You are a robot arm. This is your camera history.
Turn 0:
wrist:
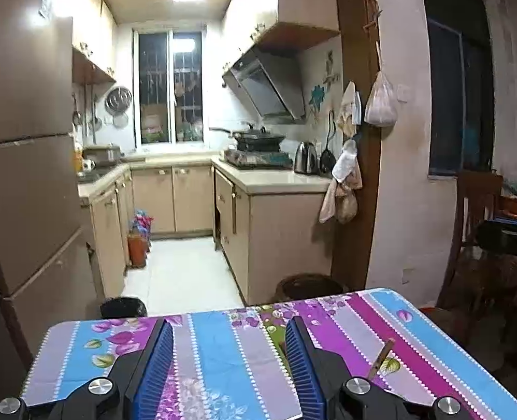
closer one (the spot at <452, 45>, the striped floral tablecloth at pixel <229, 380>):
The striped floral tablecloth at pixel <229, 380>.
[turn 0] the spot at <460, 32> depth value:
155 centimeters.
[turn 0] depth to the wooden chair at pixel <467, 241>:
172 centimeters.
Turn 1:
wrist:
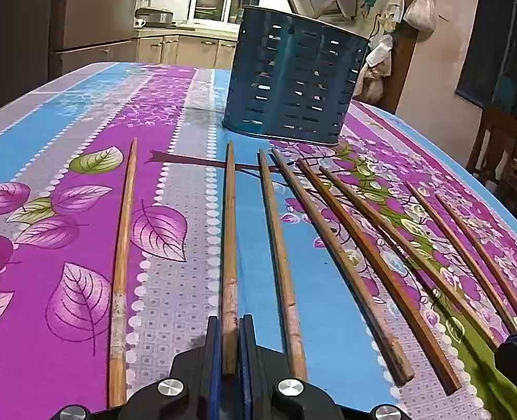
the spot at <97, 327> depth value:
12 centimeters.
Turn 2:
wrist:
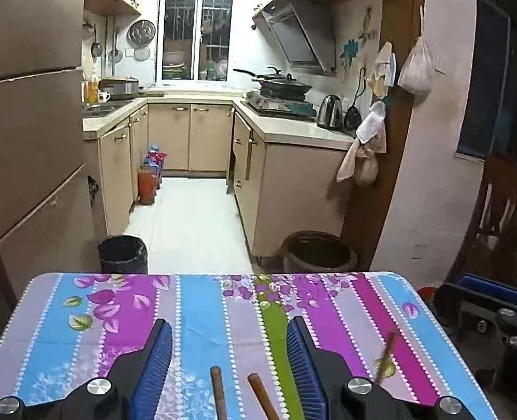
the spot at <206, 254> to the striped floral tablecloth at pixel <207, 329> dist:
152 centimeters.
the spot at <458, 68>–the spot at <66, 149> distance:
169 centimeters.
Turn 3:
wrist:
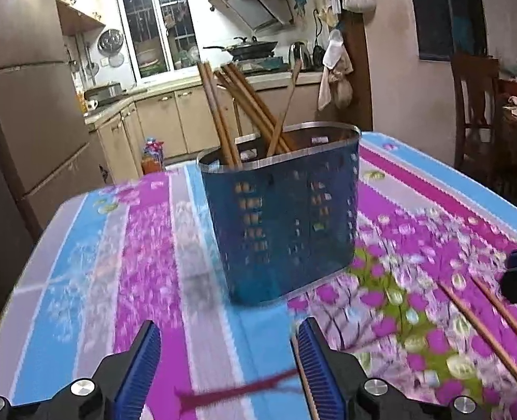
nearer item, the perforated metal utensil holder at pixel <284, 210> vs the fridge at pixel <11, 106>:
The perforated metal utensil holder.
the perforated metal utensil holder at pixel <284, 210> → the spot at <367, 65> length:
146 centimeters.
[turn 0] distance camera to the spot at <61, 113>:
89 centimeters.
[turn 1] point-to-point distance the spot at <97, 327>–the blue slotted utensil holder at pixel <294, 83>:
30 centimeters.
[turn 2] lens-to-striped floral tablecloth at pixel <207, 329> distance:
47 centimeters.
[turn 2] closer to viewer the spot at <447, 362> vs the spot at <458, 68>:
The spot at <447, 362>.
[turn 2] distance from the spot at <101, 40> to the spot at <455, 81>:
297 centimeters.
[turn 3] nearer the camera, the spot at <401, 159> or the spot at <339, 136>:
The spot at <339, 136>.
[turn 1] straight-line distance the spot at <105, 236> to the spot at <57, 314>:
6 centimeters.
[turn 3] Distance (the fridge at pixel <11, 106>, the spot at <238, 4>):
230 centimeters.
